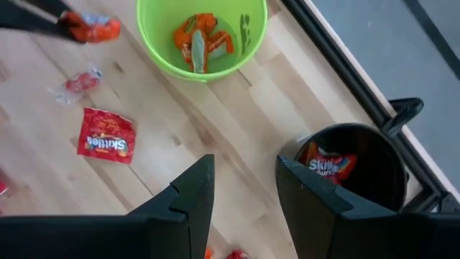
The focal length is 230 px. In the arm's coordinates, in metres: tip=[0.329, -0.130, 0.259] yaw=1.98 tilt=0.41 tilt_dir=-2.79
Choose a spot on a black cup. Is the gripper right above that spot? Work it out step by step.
Black cup: at (359, 173)
Where the gripper would land: (231, 147)
Gap right in the picture ≈ 0.187 m
Gap up in the picture ≈ -0.035 m
Picture right, in the arm's axes = (cos(yaw), sin(yaw)) = (cos(1.98), sin(1.98)) = (-0.398, 0.917)
Picture up, in the arm's axes = (-sin(yaw), cos(yaw)) = (-0.917, -0.398)
Move = gap right * picture right + gap up * picture up = 0.187 * (-0.398, 0.917) + (-0.035) * (-0.917, -0.398) = (-0.042, 0.185) m
New position = tip + move = (0.329, -0.130) + (-0.042, 0.185) = (0.287, 0.055) m
Distance to move = sqrt((-0.042)^2 + 0.185^2) = 0.190 m
Lined up (within 0.02 m)? 0.190 >= 0.02, so no
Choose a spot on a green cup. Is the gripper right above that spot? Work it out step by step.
Green cup: at (201, 36)
Where the gripper would land: (231, 147)
Gap right in the picture ≈ -0.045 m
Gap up in the picture ≈ 0.158 m
Picture right, in the arm's axes = (cos(yaw), sin(yaw)) = (cos(1.98), sin(1.98)) = (-0.398, 0.917)
Picture up, in the arm's axes = (-sin(yaw), cos(yaw)) = (-0.917, -0.398)
Move = gap right * picture right + gap up * picture up = -0.045 * (-0.398, 0.917) + 0.158 * (-0.917, -0.398) = (-0.127, -0.104) m
New position = tip + move = (0.329, -0.130) + (-0.127, -0.104) = (0.202, -0.234) m
Distance to move = sqrt((-0.127)^2 + (-0.104)^2) = 0.164 m
Lined up (within 0.02 m)? 0.164 >= 0.02, so no
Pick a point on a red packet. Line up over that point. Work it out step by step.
Red packet: at (330, 165)
Where the gripper would land: (231, 147)
Gap right in the picture ≈ 0.147 m
Gap up in the picture ≈ -0.025 m
Picture right, in the arm's axes = (cos(yaw), sin(yaw)) = (cos(1.98), sin(1.98)) = (-0.398, 0.917)
Picture up, in the arm's axes = (-sin(yaw), cos(yaw)) = (-0.917, -0.398)
Move = gap right * picture right + gap up * picture up = 0.147 * (-0.398, 0.917) + (-0.025) * (-0.917, -0.398) = (-0.036, 0.145) m
New position = tip + move = (0.329, -0.130) + (-0.036, 0.145) = (0.293, 0.015) m
Distance to move = sqrt((-0.036)^2 + 0.145^2) = 0.149 m
Lined up to begin with (within 0.02 m)? 0.149 >= 0.02, so no
